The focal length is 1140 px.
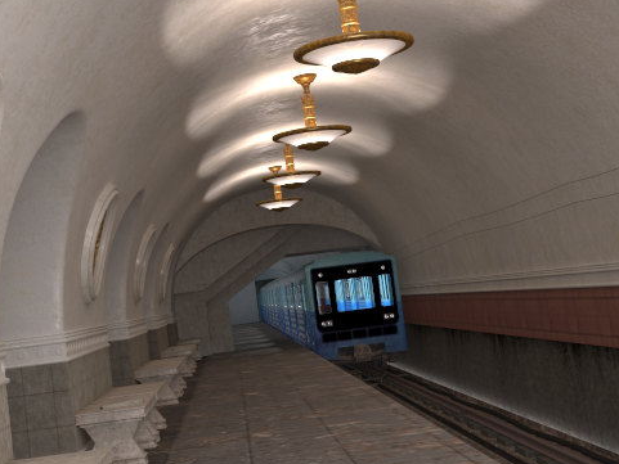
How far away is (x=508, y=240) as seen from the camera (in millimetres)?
16487

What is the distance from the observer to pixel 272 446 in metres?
10.1

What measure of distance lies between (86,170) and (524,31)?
421 cm

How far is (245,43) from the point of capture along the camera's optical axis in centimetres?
1142

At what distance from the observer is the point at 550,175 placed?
13441mm

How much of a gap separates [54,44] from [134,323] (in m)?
10.5

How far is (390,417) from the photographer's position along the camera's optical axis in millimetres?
11242

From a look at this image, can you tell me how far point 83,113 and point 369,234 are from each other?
20417mm

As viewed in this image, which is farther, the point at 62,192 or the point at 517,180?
the point at 517,180

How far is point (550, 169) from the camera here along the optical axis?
13.3 m

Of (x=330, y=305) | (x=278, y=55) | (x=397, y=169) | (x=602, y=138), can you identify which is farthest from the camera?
(x=330, y=305)

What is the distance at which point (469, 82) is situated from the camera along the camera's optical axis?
42.8ft

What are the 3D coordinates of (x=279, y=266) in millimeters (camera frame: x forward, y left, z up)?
(64948, 1692, -1965)

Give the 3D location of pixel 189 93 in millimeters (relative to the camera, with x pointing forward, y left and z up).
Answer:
(12147, 1282, 1488)

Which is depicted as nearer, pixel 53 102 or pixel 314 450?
pixel 53 102

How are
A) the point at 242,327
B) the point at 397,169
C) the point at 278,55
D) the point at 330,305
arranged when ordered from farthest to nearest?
the point at 242,327, the point at 330,305, the point at 397,169, the point at 278,55

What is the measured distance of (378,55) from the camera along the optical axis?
9.32 metres

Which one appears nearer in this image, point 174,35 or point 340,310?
point 174,35

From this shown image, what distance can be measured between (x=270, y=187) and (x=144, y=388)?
16.4 meters

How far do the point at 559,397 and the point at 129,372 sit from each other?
19.2 ft

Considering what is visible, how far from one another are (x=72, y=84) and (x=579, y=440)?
9270mm

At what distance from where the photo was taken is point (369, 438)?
983 cm

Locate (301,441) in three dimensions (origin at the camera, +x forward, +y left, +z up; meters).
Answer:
(10.21, 0.07, -1.86)
